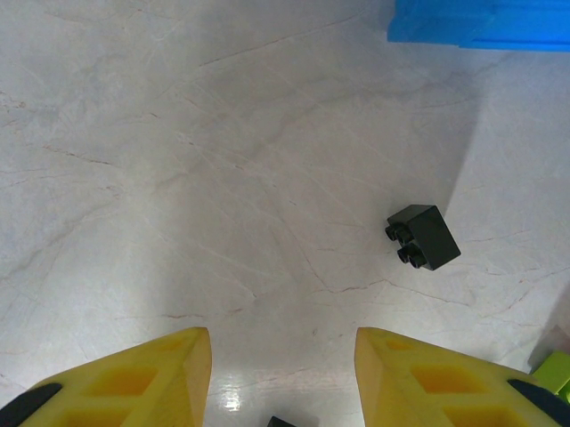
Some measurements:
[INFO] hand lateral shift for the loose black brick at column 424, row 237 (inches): 3 to the right
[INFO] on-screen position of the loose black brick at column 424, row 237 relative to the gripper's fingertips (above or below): above
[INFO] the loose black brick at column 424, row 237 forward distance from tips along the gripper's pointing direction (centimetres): 10
